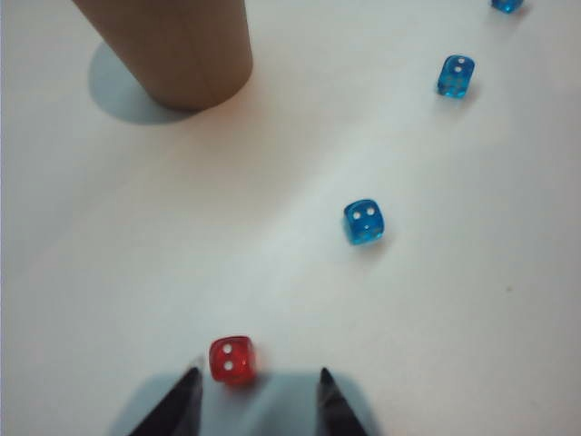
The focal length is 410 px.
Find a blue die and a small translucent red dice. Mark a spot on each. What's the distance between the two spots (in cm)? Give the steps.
Blue die: at (455, 76), depth ≈ 16.0 cm
Small translucent red dice: at (231, 353), depth ≈ 12.1 cm
Difference across the image ≈ 12.4 cm
Depth difference = 16.0 - 12.1 = 3.9 cm
Total distance = √(difference across the image² + depth difference²) = √(12.4² + 3.9²) = 13.0 cm
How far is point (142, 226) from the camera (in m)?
0.16
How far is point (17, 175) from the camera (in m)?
0.18
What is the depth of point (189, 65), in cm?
15.6
